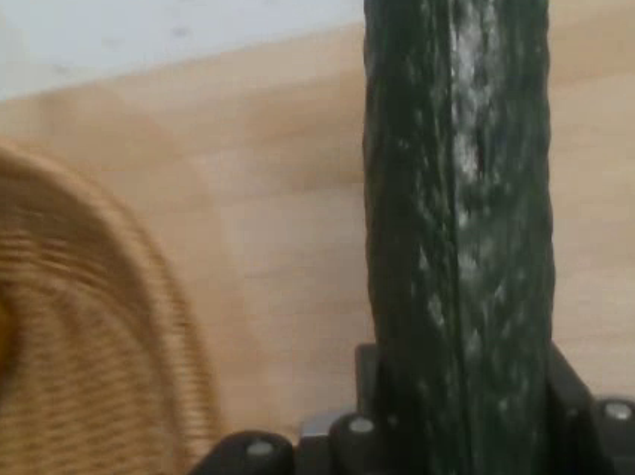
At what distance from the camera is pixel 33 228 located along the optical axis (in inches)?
14.43

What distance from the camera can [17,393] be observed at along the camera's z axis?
1.209 feet

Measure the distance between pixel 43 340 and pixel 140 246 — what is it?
8.5cm

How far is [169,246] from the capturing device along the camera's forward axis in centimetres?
37.3

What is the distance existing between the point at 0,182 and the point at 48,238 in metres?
0.030

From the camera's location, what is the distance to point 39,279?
1.219ft

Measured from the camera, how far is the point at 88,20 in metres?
0.423

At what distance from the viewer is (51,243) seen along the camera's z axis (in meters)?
0.365

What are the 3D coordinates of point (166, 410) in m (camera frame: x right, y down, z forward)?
(-0.059, 0.068, 0.352)

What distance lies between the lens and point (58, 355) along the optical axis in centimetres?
36.8

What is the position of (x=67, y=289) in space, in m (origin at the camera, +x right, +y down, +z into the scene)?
(-0.103, 0.021, 0.369)

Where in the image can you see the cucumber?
(461, 212)

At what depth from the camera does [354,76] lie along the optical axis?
36.8cm

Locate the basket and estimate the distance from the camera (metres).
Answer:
[84, 408], 0.362 metres
